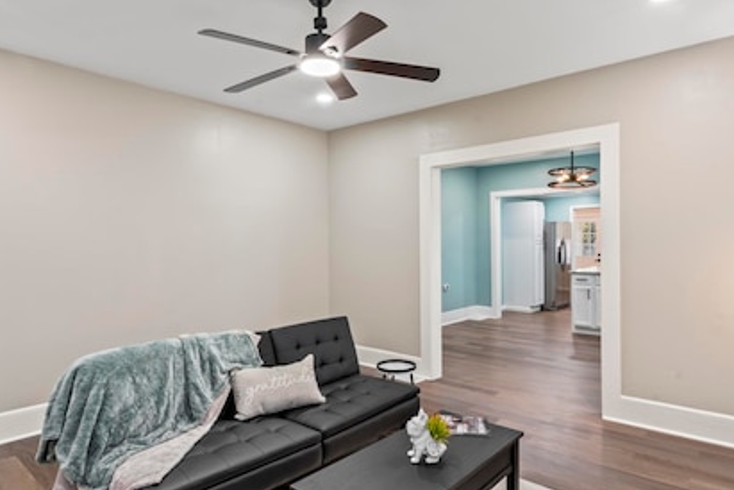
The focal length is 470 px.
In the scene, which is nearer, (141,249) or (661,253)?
(661,253)

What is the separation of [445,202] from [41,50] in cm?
568

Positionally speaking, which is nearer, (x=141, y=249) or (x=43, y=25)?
(x=43, y=25)

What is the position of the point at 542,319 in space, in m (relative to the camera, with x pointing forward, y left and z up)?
(8.48, -3.19, -1.34)

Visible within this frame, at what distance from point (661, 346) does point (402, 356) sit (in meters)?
2.58

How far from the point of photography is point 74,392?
8.22 feet

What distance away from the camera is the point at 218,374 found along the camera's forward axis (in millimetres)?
2996

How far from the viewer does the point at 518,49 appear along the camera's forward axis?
11.4ft

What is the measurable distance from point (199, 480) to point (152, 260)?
265 centimetres

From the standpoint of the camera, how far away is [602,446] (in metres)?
3.36

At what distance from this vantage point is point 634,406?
371 cm

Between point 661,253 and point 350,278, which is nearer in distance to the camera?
point 661,253

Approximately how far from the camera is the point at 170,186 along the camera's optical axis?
4.53 meters

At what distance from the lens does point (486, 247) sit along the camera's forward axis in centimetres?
859

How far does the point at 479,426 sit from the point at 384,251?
10.2 ft

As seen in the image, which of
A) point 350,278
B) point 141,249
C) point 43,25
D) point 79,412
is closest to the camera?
point 79,412

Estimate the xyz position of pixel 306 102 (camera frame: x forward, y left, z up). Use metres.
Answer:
(4.78, 0.61, 1.45)

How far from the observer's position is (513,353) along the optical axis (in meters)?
6.06

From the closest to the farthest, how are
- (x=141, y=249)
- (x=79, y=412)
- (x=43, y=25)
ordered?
(x=79, y=412) < (x=43, y=25) < (x=141, y=249)

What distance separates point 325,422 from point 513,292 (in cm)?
709

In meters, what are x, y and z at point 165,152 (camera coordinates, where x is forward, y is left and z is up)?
(4.49, 1.91, 0.88)

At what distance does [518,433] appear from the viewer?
2453 mm

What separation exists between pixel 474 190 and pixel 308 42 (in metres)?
6.33
